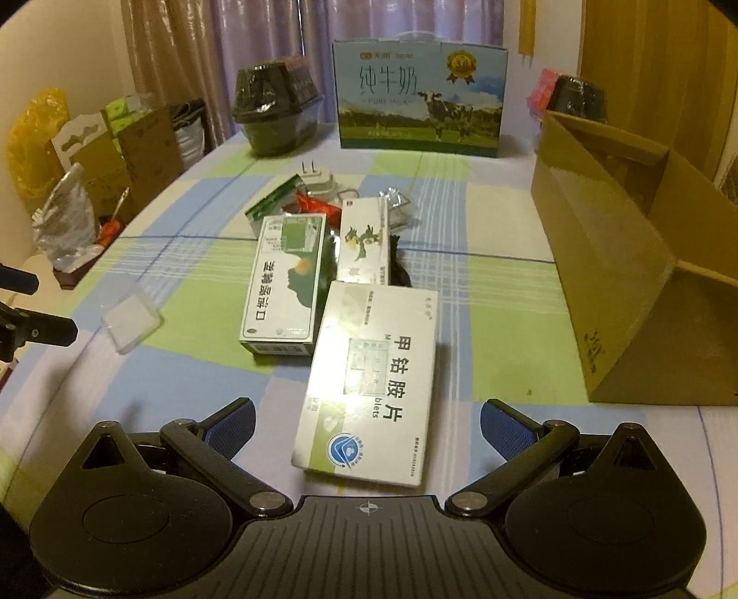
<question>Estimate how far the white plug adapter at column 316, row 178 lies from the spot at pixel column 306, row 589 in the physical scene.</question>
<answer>Somewhere around 43.9 cm.</answer>
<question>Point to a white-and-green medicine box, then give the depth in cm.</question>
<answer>column 369, row 383, 19.3 cm</answer>
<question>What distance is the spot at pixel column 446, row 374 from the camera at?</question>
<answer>The spot at pixel column 446, row 374 sits about 24.1 cm away.</answer>
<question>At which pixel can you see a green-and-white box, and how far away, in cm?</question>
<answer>column 286, row 286, 24.9 cm</answer>
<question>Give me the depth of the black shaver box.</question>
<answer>I don't see a black shaver box.</answer>
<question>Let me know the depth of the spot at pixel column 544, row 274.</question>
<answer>Roughly 31.5 cm.</answer>
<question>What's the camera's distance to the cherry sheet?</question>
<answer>I don't see any cherry sheet in this image.</answer>
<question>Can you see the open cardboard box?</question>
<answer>Yes.</answer>
